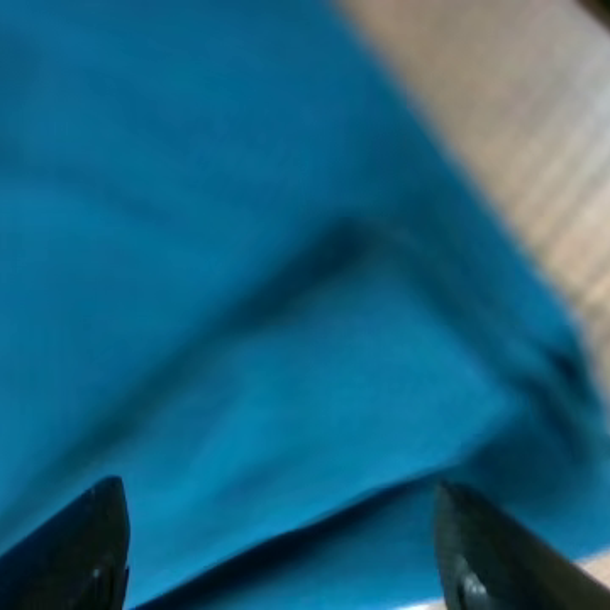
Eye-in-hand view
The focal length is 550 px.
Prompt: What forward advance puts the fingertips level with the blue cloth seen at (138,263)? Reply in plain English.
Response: The fingertips would draw even with the blue cloth seen at (138,263) after a forward move of 7.5 cm.

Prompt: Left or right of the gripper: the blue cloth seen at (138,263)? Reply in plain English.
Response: To bring the tool in line with the blue cloth seen at (138,263), nudge it left.

